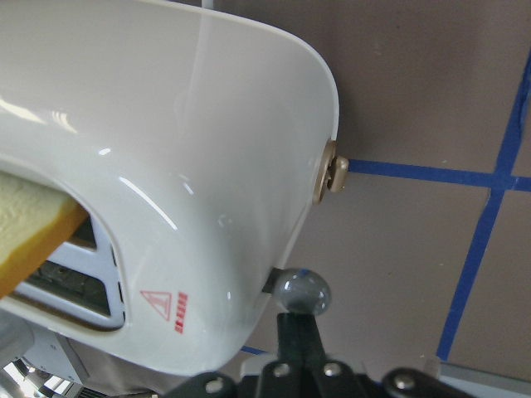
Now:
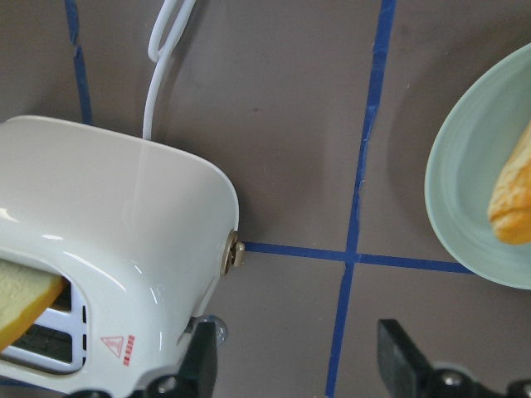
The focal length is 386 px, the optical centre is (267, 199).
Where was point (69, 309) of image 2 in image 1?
[94, 246]
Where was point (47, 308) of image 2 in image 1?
[64, 243]
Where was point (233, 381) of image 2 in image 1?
[319, 327]
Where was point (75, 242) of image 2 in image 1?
[83, 142]
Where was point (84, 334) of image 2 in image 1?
[119, 282]
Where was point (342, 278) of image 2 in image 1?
[483, 212]
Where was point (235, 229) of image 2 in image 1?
[333, 137]
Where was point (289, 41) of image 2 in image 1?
out of view
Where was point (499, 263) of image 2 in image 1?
out of view
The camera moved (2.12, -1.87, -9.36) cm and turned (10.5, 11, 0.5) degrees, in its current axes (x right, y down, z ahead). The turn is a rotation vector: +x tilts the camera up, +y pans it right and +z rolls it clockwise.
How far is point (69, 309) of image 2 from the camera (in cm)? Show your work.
Match in image 1: (94, 246)
Lens distortion: small
Without the rotation = (94, 246) rotated by (-10.5, -11, -0.5) degrees = (-15, 333)
Shift in x = -15 − 69 = -84 px
Pixels from centre = -15 − 267 = -282 px
Depth = (focal length × move right − pixels from centre × move ahead) / shift = (386 × 2.12 − (-282) × (-9.36)) / (-84) = (818.32 − 2639.52) / (-84) = -1821.2 / (-84) = 21.7 cm
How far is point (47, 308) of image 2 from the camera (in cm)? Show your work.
Match in image 1: (64, 243)
Lens distortion: small
Without the rotation = (64, 243) rotated by (-10.5, -11, -0.5) degrees = (-54, 331)
Shift in x = -54 − 47 = -101 px
Pixels from centre = -54 − 267 = -321 px
Depth = (focal length × move right − pixels from centre × move ahead) / shift = (386 × 2.12 − (-321) × (-9.36)) / (-101) = (818.32 − 3004.56) / (-101) = -2186.24 / (-101) = 21.6 cm
